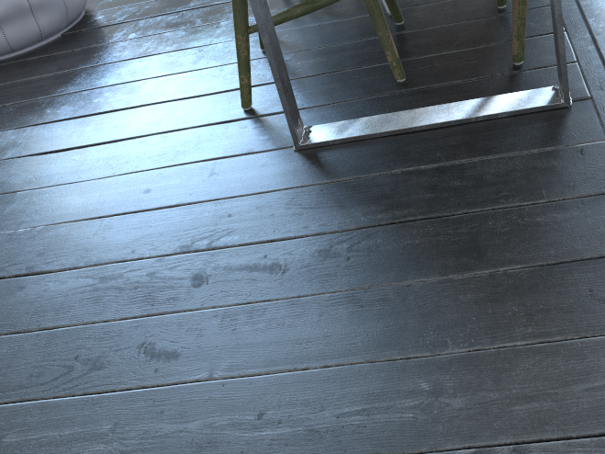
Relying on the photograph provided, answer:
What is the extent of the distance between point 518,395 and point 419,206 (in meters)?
0.50

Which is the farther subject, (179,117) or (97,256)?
(179,117)

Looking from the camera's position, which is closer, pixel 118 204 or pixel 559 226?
pixel 559 226

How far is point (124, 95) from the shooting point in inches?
91.9

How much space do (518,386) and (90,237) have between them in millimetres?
996

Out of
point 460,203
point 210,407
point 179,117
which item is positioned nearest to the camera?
point 210,407

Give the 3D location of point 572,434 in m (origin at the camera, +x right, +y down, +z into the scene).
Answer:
(0.35, 0.27, 1.05)

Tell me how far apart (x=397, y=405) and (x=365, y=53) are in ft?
3.99

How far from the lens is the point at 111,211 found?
1.82 metres

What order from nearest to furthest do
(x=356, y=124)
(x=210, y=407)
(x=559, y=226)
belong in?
(x=210, y=407), (x=559, y=226), (x=356, y=124)

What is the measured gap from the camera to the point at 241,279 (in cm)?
151

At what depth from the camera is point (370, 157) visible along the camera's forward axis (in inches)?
67.9

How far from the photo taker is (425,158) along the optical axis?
65.6 inches

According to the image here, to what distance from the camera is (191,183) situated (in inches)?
72.2

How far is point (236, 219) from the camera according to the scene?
1671 mm

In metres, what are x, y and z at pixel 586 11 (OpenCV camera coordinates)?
(0.73, -0.55, 2.01)

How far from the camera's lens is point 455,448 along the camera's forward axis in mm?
1089

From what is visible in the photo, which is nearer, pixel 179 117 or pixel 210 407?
pixel 210 407

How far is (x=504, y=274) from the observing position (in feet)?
4.35

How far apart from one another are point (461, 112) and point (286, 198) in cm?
43

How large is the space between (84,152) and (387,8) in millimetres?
938

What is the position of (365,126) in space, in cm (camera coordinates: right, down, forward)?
(14, -23, 181)

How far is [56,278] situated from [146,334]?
323 mm
